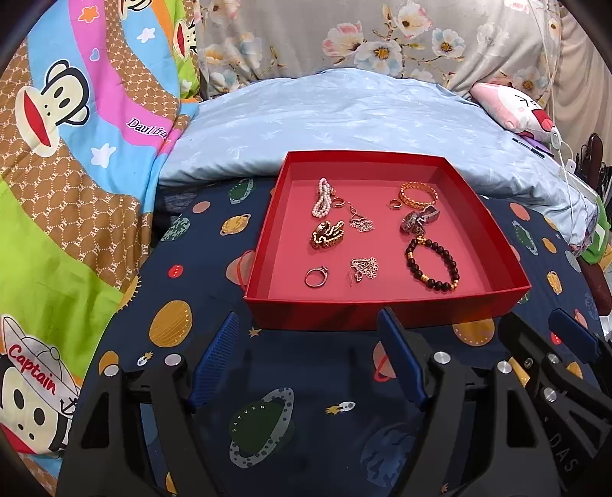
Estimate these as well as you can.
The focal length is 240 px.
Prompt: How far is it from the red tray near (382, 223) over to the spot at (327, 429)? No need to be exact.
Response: Approx. 0.22m

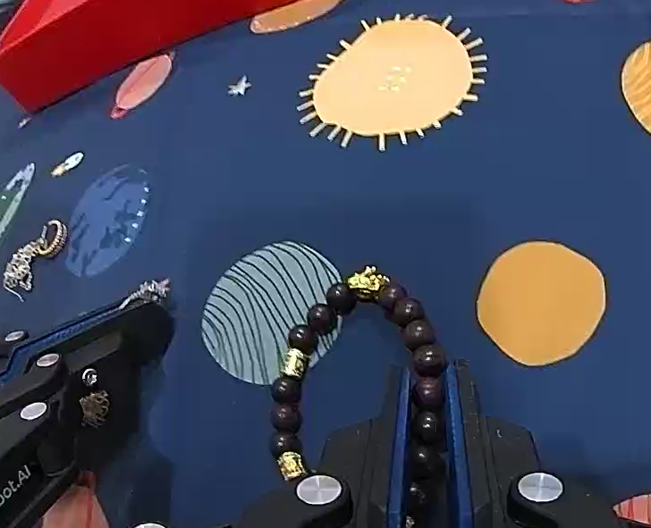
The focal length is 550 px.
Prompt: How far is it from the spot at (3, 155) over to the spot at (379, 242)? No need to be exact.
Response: Approx. 0.27m

